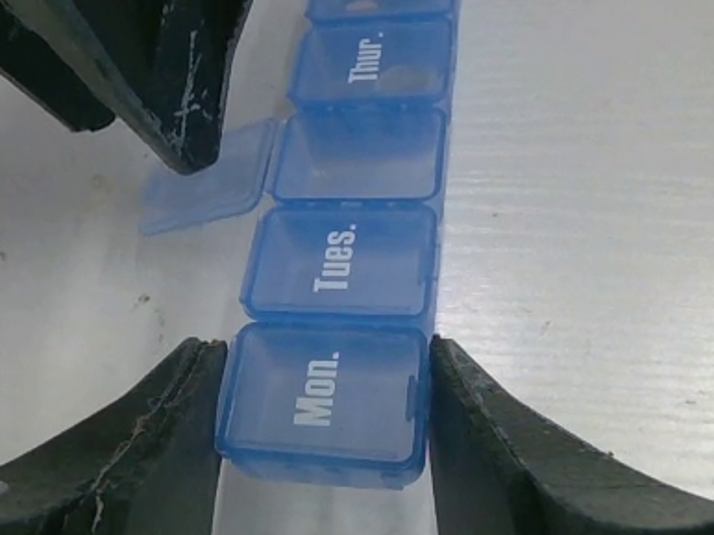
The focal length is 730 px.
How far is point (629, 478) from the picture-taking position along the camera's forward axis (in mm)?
81

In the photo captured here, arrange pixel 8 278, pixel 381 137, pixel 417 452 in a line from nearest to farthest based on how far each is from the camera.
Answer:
pixel 417 452 < pixel 381 137 < pixel 8 278

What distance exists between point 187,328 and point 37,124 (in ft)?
0.284

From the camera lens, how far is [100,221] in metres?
0.209

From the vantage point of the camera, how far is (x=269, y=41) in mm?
224

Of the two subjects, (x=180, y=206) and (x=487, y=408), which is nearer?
(x=487, y=408)

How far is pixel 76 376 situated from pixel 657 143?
0.558 ft

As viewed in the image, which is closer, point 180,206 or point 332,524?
point 332,524

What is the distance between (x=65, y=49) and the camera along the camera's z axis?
127 millimetres

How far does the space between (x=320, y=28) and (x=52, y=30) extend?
75 millimetres

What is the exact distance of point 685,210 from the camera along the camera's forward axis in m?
0.192

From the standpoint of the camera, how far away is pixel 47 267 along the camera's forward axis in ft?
0.676

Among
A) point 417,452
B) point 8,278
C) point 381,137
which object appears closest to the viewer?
point 417,452

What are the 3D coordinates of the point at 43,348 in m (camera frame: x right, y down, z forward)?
(-0.087, 0.023, 0.198)

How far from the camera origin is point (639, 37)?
21.1 centimetres

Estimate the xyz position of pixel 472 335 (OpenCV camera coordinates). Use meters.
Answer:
(0.029, 0.017, 0.187)

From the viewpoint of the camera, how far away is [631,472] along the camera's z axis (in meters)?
0.082

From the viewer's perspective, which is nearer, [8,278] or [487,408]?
[487,408]

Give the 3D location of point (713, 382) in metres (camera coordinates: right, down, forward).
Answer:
(0.085, 0.028, 0.177)

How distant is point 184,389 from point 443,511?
50mm

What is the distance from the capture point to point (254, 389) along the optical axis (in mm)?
137

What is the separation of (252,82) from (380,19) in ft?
0.183
